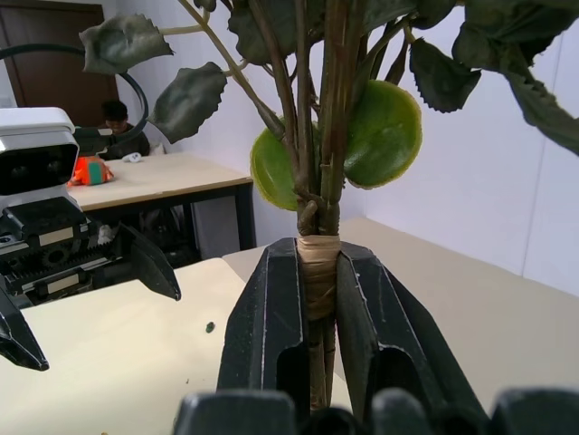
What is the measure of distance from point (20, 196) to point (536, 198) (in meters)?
0.630

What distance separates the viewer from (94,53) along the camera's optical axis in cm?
12.2

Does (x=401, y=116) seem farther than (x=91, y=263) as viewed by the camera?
No

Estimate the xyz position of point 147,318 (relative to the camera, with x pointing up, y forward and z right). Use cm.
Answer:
(-14.9, 52.6, -20.3)

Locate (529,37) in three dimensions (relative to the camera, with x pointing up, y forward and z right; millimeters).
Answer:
(44, 86, 59)

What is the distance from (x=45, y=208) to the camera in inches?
8.41

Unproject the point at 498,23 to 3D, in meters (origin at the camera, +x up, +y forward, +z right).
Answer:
(0.048, 0.087, 0.053)

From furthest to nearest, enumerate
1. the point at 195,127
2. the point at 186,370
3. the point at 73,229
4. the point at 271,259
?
the point at 186,370, the point at 73,229, the point at 195,127, the point at 271,259

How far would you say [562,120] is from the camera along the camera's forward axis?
92 mm

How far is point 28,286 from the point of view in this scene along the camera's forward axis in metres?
0.198

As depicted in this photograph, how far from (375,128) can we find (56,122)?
195 mm

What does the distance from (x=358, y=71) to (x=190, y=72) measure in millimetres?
67

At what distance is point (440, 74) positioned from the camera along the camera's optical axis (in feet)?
0.350

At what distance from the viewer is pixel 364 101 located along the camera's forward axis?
94 mm

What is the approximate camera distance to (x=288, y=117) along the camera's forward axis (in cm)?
9.3

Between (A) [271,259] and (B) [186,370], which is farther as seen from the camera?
(B) [186,370]

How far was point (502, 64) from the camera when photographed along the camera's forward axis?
9.3 centimetres

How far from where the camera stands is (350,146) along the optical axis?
95mm

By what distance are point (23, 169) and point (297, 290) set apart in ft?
0.676

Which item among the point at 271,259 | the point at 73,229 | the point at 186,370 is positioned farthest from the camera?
the point at 186,370

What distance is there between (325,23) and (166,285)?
0.650ft

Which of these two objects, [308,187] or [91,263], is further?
[91,263]

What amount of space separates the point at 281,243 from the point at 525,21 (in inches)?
3.17
